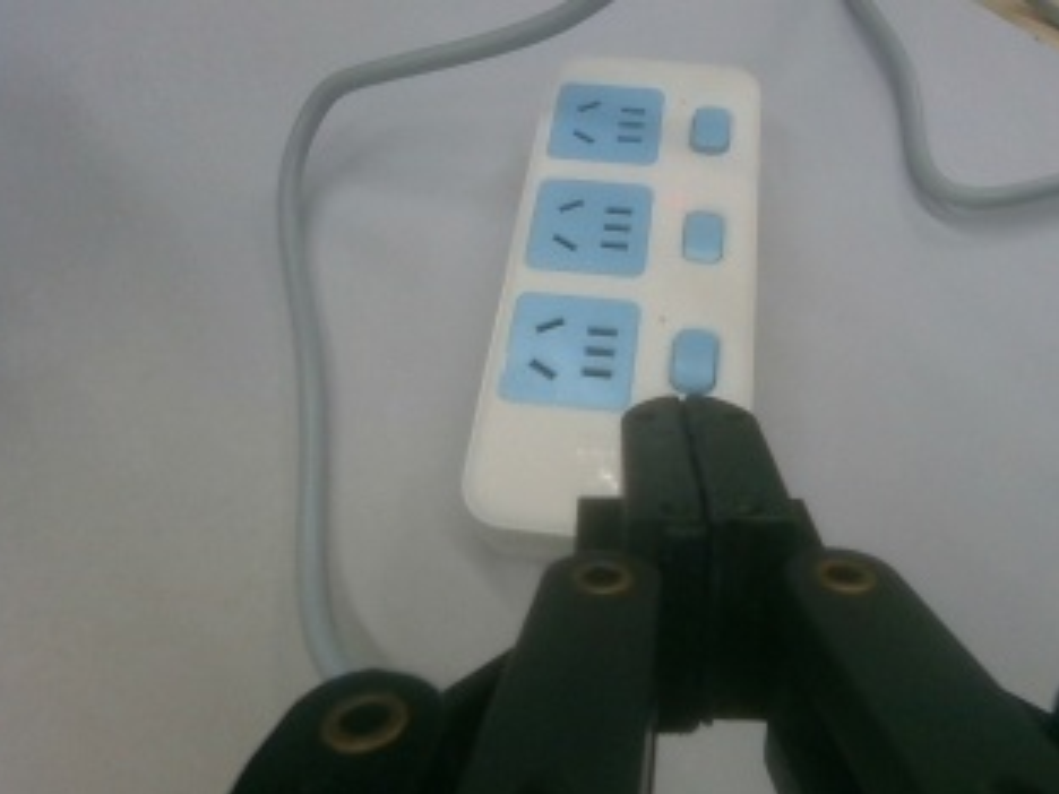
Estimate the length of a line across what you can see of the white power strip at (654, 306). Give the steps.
Real size: about 7.1 cm
Opposite edges: (504, 277), (754, 326)
Apparent size = sqrt((754 - 504)^2 + (326 - 277)^2) = 255 px
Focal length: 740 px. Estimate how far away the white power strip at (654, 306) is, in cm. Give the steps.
Distance from the camera = focal length * real size / apparent size = 740 * 7.1 / 255 = 20.6 cm
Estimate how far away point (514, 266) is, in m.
0.21
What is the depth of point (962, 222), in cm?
25.3
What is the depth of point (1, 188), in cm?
25.7
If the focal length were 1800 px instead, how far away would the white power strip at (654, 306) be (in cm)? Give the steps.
Distance from the camera = focal length * real size / apparent size = 1800 * 7.1 / 255 = 50.1 cm
